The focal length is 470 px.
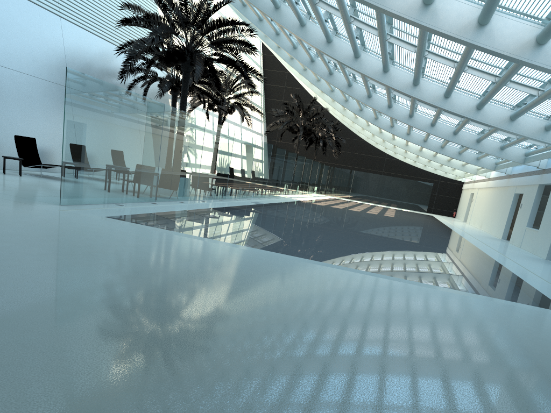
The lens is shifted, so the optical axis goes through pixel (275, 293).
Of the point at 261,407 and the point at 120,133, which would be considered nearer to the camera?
the point at 261,407

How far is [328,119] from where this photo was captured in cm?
4382

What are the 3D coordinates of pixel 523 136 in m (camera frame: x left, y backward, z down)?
(-7.00, -13.23, -4.44)

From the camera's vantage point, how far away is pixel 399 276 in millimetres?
8424

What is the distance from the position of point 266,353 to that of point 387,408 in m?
1.05

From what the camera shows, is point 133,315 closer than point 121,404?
No

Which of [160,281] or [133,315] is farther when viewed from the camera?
[160,281]

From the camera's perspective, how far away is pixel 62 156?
30.7 ft

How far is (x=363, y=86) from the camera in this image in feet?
67.0

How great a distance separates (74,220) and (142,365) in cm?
599

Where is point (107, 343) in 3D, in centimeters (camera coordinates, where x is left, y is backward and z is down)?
(122, -340, 36)

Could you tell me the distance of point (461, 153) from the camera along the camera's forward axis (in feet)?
79.6

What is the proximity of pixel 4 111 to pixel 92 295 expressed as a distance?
14.4 m

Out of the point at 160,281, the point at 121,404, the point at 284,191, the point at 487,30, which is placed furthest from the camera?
the point at 284,191

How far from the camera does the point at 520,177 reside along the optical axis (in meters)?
22.3

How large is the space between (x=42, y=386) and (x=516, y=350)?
14.7 ft

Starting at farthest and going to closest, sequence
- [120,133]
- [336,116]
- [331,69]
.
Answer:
[336,116]
[331,69]
[120,133]

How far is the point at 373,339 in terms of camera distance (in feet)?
14.8

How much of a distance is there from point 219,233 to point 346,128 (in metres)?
37.3

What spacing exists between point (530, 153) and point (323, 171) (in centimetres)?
2326

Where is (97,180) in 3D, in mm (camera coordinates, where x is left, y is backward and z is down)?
(4019, -10571, -2555)

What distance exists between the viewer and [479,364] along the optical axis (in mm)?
4295

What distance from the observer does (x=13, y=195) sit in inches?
391
